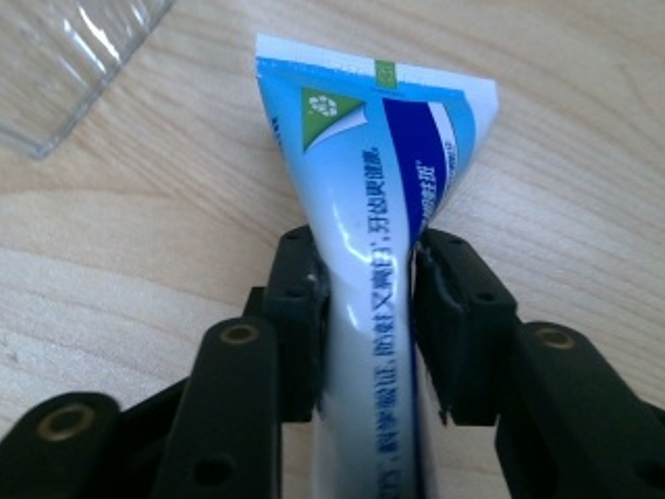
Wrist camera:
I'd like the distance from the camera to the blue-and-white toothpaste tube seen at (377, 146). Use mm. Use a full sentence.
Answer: The blue-and-white toothpaste tube seen at (377, 146) lies at roughly 85 mm from the camera.
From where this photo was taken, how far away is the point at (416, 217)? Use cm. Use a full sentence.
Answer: In camera coordinates, the point at (416, 217) has a depth of 8.6 cm.
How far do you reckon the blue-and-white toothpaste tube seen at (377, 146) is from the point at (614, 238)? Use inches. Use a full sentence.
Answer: The 3D distance between the blue-and-white toothpaste tube seen at (377, 146) and the point at (614, 238) comes to 3.4 in.
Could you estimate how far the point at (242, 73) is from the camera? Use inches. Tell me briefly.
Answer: The point at (242, 73) is at a depth of 4.9 in.
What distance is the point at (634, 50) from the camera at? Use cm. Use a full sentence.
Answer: Relative to the camera, the point at (634, 50) sits at a depth of 13.4 cm.
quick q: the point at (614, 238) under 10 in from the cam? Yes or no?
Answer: yes
